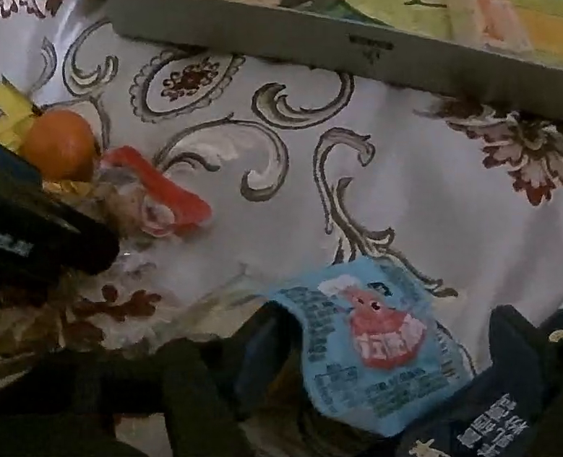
<question>The light blue packet — depth, in centimetres?</question>
<answer>The depth is 16.7 cm.</answer>
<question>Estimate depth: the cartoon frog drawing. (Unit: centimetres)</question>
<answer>No cartoon frog drawing in view, so I can't say.</answer>
